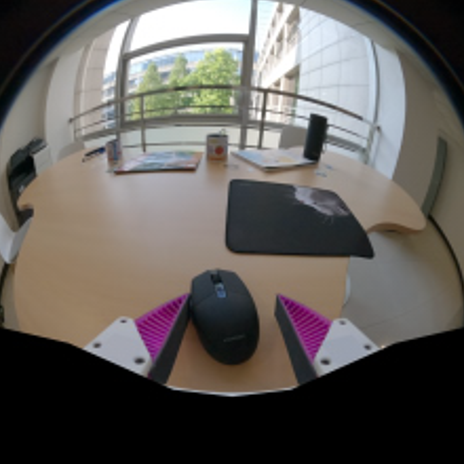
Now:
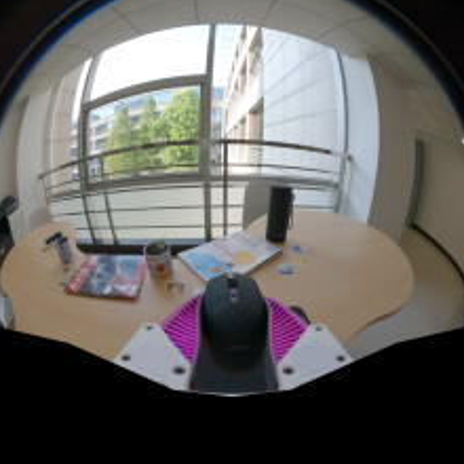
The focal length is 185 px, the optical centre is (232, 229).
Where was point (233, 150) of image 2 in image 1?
[272, 99]
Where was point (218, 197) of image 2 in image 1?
[253, 138]
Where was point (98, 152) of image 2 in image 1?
[136, 93]
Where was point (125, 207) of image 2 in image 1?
[161, 142]
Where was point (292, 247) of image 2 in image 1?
[324, 166]
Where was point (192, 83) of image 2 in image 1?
[235, 40]
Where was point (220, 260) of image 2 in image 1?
[267, 157]
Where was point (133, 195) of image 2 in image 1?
[171, 131]
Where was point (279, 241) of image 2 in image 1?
[314, 159]
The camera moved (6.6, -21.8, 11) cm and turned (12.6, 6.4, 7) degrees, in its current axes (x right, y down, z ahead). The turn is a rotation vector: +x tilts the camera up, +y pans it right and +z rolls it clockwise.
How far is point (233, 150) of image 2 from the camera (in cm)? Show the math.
Same point in image 1: (272, 99)
Lens distortion: too large to triangulate
Depth by eye ≈ 161.7 cm
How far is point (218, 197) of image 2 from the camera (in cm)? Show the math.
Same point in image 1: (253, 138)
Lens distortion: too large to triangulate
Depth by eye ≈ 180.9 cm
